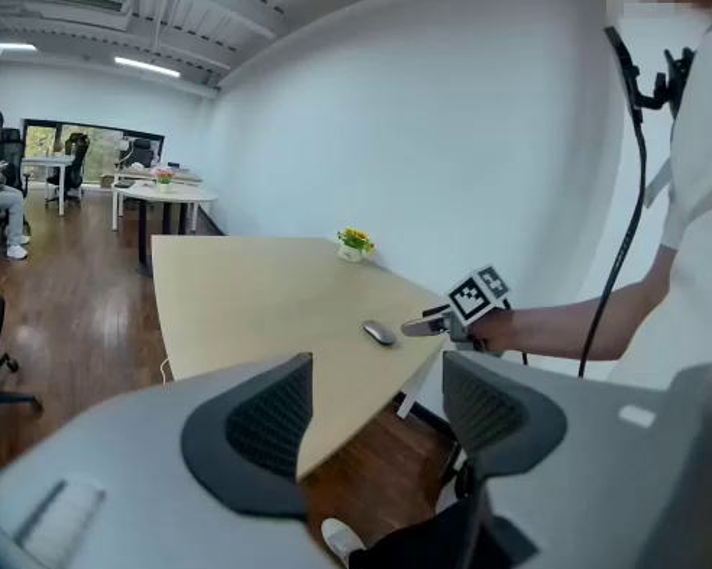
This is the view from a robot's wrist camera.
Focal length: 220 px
### Q: distance between point (543, 285) and the mouse at pixel (378, 333)? In inches, please.
approx. 28.8 inches

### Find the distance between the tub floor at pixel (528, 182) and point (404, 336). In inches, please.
not found

